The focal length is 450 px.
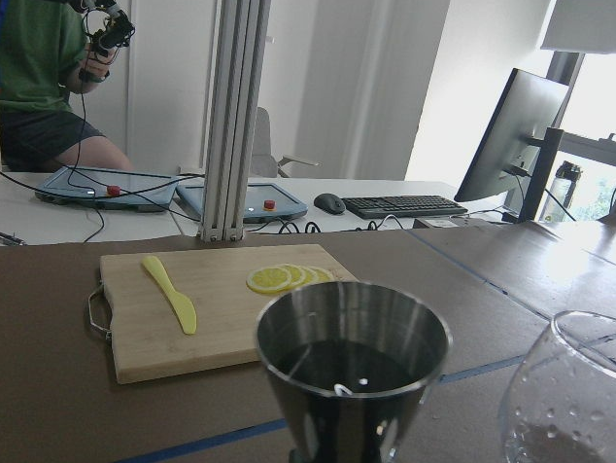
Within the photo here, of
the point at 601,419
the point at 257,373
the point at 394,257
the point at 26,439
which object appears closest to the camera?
the point at 601,419

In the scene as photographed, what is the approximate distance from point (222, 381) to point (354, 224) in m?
0.839

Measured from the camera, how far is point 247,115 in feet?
2.157

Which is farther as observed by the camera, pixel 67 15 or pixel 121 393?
pixel 67 15

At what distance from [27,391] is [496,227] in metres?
0.953

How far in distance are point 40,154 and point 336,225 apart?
0.920 metres

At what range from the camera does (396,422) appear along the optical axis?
0.182m

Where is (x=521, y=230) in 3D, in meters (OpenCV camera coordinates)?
(0.500, -0.003, 1.058)

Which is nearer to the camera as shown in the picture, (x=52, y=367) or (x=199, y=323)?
(x=52, y=367)

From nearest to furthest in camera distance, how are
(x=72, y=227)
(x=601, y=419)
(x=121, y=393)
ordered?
(x=601, y=419) → (x=121, y=393) → (x=72, y=227)

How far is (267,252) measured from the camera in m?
0.680

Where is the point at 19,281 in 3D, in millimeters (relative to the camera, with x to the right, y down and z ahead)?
(-340, 59, 531)

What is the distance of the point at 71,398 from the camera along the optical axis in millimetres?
384

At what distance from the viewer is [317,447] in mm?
189

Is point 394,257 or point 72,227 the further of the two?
point 72,227

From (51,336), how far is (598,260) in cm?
99.5

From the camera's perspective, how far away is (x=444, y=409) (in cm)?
44.7

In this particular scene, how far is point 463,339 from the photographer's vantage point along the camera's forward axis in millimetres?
574

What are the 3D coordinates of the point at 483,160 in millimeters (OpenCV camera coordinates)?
(412, -168, 1059)

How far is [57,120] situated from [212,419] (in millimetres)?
1317

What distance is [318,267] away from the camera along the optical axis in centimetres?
65.1

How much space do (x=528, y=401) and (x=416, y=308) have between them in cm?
8.2

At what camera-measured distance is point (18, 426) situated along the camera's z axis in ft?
1.146
